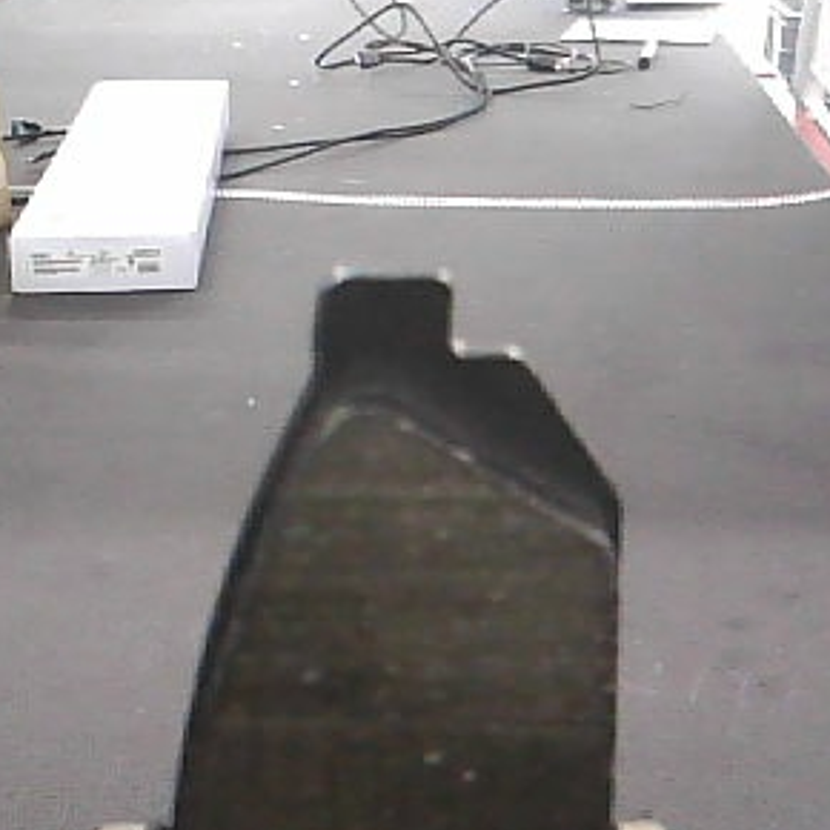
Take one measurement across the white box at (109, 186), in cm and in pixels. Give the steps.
Physical size ≈ 14.2 cm
Opposite edges: (38, 186), (213, 186)
Apparent size = 213 - 38 = 175 px
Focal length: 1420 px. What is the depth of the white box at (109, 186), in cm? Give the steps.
Depth = focal length · physical size / apparent size = 1420 · 14.2 / 175 = 115.2 cm
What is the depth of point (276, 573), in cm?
11.7
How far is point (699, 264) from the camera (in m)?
1.12
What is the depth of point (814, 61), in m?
1.72
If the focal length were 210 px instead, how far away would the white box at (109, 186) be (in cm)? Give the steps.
Depth = focal length · physical size / apparent size = 210 · 14.2 / 175 = 17.0 cm
